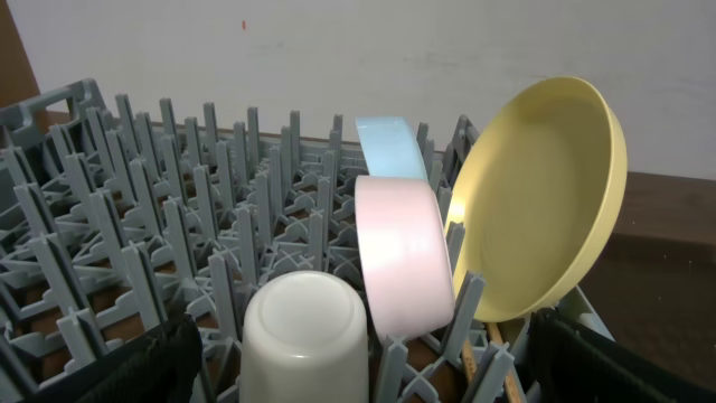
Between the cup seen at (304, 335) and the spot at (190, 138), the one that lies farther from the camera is the spot at (190, 138).
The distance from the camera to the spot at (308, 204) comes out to 41.7 centimetres.
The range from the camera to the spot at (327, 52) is 54.8 centimetres.
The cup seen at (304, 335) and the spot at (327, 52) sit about 48.3 centimetres from each other.
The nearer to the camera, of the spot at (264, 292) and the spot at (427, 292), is the spot at (264, 292).
